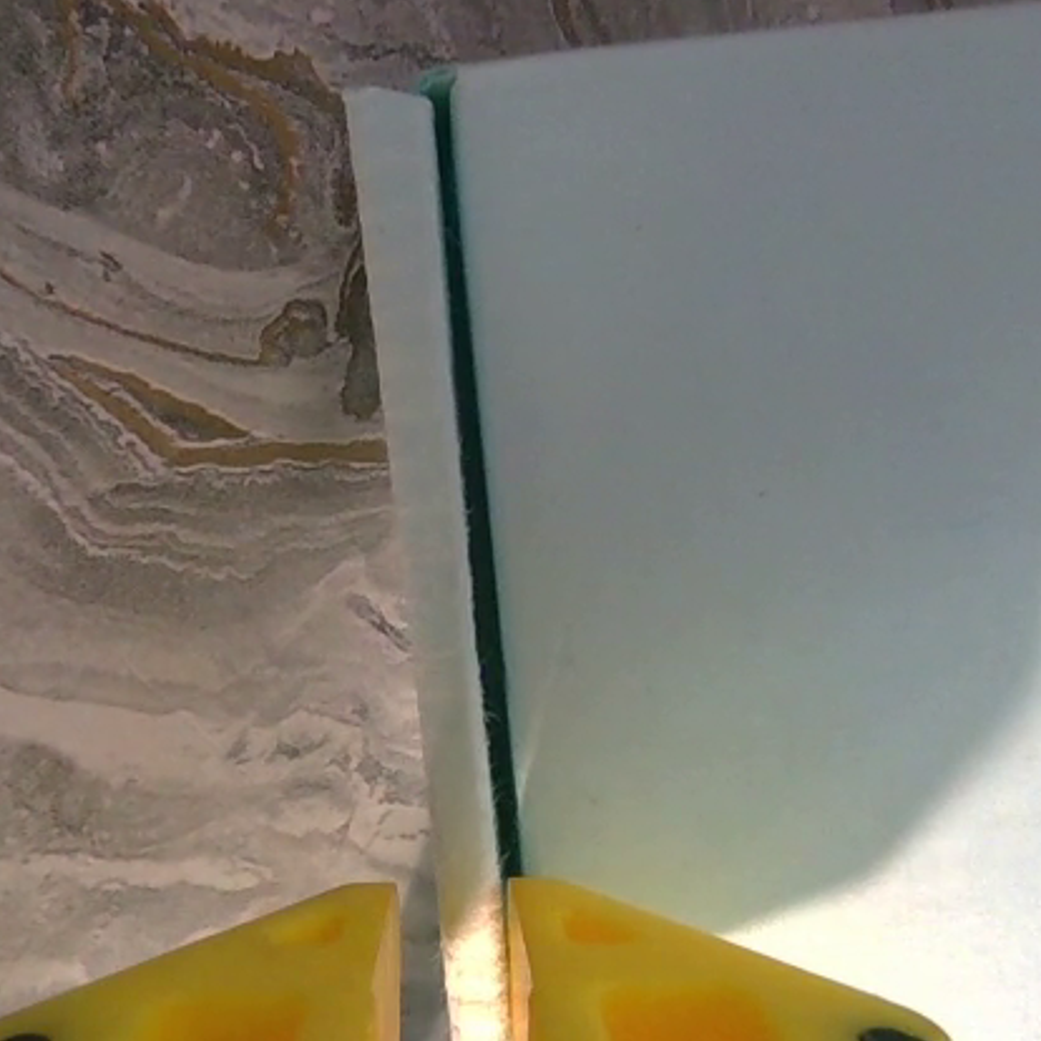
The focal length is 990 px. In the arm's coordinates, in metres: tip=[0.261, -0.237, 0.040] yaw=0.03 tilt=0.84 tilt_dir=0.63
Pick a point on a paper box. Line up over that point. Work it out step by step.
Paper box: pixel (823, 463)
Spot straight below the gripper: (445, 935)
Gap right in the picture ≈ 0.025 m
Gap up in the picture ≈ 0.044 m
Picture right, in the arm's axes = (cos(yaw), sin(yaw)) = (cos(0.03), sin(0.03)) = (1.000, 0.030)
Picture up, in the arm's axes = (-sin(yaw), cos(yaw)) = (-0.030, 1.000)
Move = gap right × picture right + gap up × picture up = 0.025 × (1.000, 0.030) + 0.044 × (-0.030, 1.000) = (0.024, 0.045) m
Target = tip + move = (0.261, -0.237) + (0.024, 0.045) = (0.285, -0.192) m
Distance to move = √(0.024² + 0.045²) = 0.051 m
Lined up already (within 0.02 m)? 0.051 ≥ 0.02, so no
